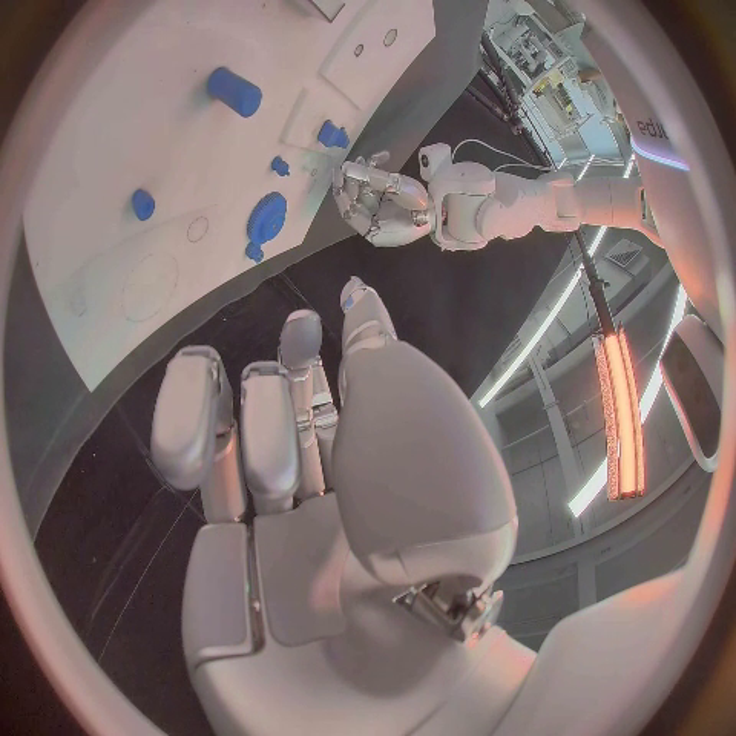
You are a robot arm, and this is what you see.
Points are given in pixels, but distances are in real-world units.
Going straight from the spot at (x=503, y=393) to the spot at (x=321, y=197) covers 2772mm.
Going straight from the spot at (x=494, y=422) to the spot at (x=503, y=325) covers 1583mm.
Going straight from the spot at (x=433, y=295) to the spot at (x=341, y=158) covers 909mm.
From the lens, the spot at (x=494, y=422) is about 2235mm away.
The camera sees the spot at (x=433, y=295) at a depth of 1070mm.
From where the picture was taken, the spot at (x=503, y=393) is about 2270mm away.
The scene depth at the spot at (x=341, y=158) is 271mm.
